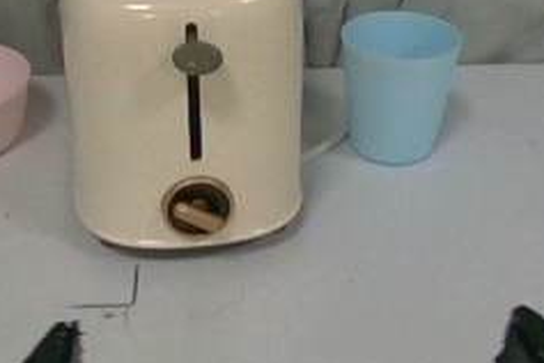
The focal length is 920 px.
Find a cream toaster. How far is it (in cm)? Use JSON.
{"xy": [182, 47], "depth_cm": 43.7}
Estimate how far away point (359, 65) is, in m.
0.576
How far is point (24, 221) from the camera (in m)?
0.559
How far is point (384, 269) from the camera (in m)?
0.508
